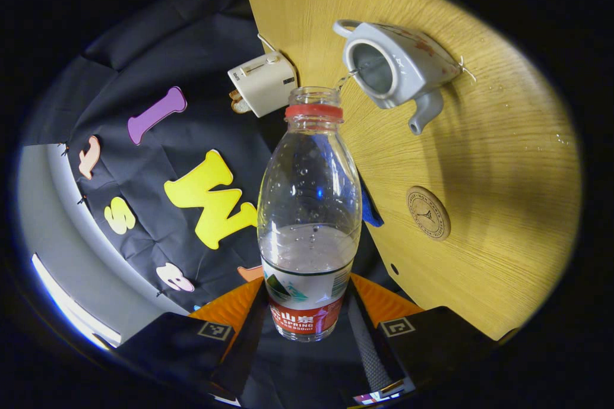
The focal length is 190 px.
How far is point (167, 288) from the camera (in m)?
0.694
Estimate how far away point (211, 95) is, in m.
0.514
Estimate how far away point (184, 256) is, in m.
0.636
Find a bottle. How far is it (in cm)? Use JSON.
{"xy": [310, 196], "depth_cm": 8.8}
